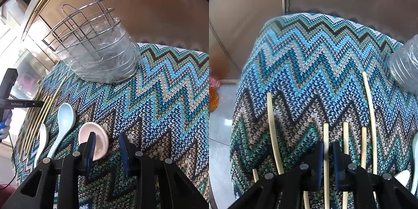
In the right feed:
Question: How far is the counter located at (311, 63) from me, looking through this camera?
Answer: 14 centimetres

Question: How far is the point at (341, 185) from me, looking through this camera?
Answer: 6 centimetres

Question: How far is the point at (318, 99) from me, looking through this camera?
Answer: 13 centimetres

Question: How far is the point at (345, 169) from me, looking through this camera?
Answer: 7 centimetres

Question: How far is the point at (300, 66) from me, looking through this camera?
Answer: 14 centimetres

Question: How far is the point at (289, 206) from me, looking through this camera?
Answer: 4 centimetres

